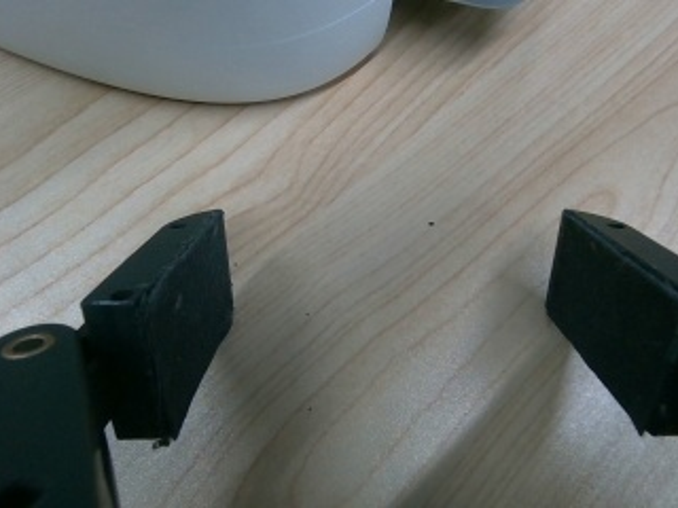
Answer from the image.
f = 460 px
i need the depth for the spot at column 26, row 180
A: 4.9 inches
B: 2.5 inches
C: 1.3 inches
D: 9.5 inches
A
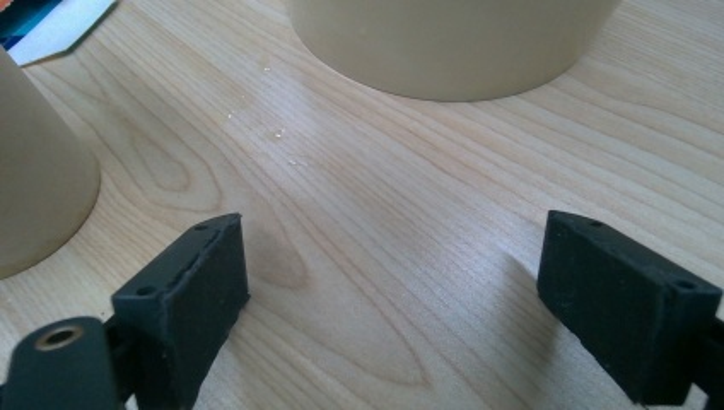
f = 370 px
i need the depth for the spot at column 659, row 108
A: 5.2 inches
B: 10.0 inches
A
